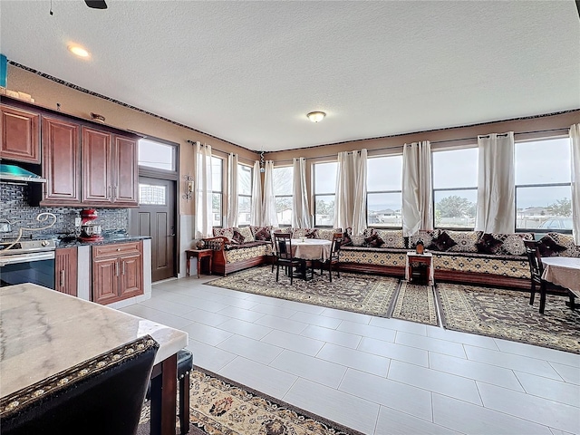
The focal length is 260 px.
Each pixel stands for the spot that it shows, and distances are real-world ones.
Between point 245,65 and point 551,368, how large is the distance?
4151 millimetres

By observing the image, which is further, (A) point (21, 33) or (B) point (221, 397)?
(A) point (21, 33)

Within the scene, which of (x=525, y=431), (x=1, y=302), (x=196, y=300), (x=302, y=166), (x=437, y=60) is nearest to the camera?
(x=1, y=302)

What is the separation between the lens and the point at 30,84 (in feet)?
10.7

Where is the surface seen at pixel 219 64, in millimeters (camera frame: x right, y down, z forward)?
(-823, -1789, 3092)

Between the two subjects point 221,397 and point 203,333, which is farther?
point 203,333

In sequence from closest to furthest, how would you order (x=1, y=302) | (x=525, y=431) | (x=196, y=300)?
(x=1, y=302)
(x=525, y=431)
(x=196, y=300)

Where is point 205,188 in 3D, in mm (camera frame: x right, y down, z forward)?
(-1807, -609, 5629)

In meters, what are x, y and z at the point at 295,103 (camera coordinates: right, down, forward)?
(0.09, -1.81, 4.20)

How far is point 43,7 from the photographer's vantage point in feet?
7.42

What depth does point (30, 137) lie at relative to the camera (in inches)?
116

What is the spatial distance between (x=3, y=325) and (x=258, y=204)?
6.50 meters

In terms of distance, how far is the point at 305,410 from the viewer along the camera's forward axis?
1718mm

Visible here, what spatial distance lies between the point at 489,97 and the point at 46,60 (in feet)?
19.2

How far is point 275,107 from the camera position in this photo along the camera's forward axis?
433 cm

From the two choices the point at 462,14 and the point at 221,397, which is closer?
the point at 221,397

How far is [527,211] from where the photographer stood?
16.6 feet

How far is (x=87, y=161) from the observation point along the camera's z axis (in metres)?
3.50

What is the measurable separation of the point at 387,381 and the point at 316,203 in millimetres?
5292

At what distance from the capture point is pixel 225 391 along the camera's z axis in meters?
1.92

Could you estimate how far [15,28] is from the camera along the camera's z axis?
8.23 ft

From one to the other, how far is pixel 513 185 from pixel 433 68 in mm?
3275

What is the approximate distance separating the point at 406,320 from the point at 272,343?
167 centimetres
